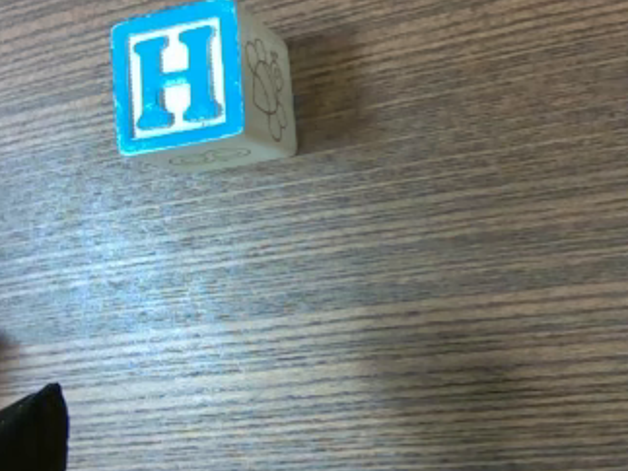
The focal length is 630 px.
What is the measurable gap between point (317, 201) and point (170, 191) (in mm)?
41

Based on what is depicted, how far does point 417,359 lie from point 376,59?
7.2 cm

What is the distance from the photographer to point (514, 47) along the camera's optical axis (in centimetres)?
14.0

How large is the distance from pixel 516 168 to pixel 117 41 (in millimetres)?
93

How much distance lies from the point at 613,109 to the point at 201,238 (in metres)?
0.104

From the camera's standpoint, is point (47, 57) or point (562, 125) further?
point (47, 57)

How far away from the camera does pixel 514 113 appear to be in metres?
0.140

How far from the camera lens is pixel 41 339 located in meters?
0.180

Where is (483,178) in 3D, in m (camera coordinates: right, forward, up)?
(0.039, 0.142, 0.013)

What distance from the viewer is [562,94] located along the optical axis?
136mm

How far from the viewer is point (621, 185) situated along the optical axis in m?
0.131

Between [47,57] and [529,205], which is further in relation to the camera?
[47,57]

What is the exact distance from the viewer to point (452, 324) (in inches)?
5.63

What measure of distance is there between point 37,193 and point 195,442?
8.1cm

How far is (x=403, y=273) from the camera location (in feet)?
0.483

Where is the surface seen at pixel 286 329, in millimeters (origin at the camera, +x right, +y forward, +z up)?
(-6, 156, -23)

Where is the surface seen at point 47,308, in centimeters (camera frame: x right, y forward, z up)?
(-7.2, 18.0, -1.9)

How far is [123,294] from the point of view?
172 mm

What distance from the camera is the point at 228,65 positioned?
0.130 metres

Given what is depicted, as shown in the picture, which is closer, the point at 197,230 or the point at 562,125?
the point at 562,125

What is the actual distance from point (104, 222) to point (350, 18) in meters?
0.085
